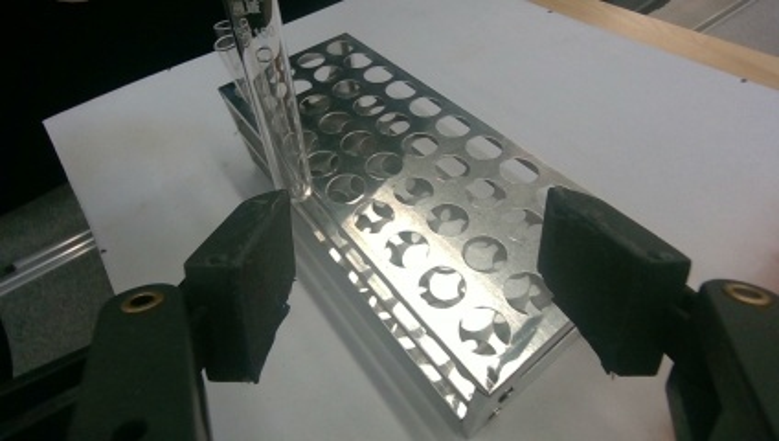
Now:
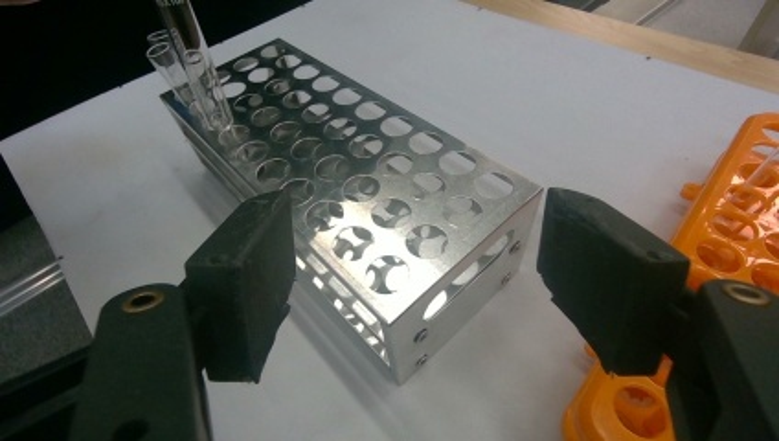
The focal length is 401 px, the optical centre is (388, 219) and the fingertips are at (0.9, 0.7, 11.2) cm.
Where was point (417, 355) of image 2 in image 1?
[490, 408]
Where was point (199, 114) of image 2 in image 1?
[258, 112]
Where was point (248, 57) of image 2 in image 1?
[314, 53]
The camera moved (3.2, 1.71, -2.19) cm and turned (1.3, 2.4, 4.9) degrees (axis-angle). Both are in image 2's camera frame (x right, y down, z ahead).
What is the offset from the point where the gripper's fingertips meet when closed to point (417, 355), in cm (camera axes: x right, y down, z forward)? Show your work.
Same point in image 1: (490, 408)
Lens distortion: small
Without the rotation = (490, 408) rotated by (-1.3, -2.4, -4.9) degrees = (489, 408)
Disparity in x = 489 − 417 = 72 px
Pixels from centre = 489 − 388 = 101 px
Depth = (focal length × move right − pixels from centre × move ahead) ÷ disparity = (401 × 3.2 − 101 × (-2.19)) ÷ 72 = (1283.2 − (-221.19)) ÷ 72 = 1504.39 ÷ 72 = 20.9 cm
Right of the camera = (x − centre x) × depth ÷ focal length = (417 − 388) × 20.9 ÷ 401 = 1.5 cm
Down from the camera = (y − centre y) × depth ÷ focal length = (355 − 219) × 20.9 ÷ 401 = 7.1 cm
From the fingertips = (right, down, depth) − fingertips = (1.5, 7.1, 20.9) − (0.9, 0.7, 11.2) = (0.6, 6.4, 9.7) cm
Between the fingers? no
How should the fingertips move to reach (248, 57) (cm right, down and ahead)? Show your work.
Same point in image 1: (314, 53)
Lens distortion: small
Without the rotation = (314, 53) rotated by (-1.3, -2.4, -4.9) degrees = (284, 70)
Disparity in x = 284 − 248 = 36 px
Pixels from centre = 284 − 388 = -104 px
Depth = (focal length × move right − pixels from centre × move ahead) ÷ disparity = (401 × 3.2 − (-104) × (-2.19)) ÷ 36 = (1283.2 − 227.76) ÷ 36 = 1055.44 ÷ 36 = 29.3 cm
Right of the camera = (x − centre x) × depth ÷ focal length = (248 − 388) × 29.3 ÷ 401 = -10.2 cm
Down from the camera = (y − centre y) × depth ÷ focal length = (57 − 219) × 29.3 ÷ 401 = -11.8 cm
From the fingertips = (right, down, depth) − fingertips = (-10.2, -11.8, 29.3) − (0.9, 0.7, 11.2) = (-11.1, -12.5, 18.1) cm
Between the fingers? no
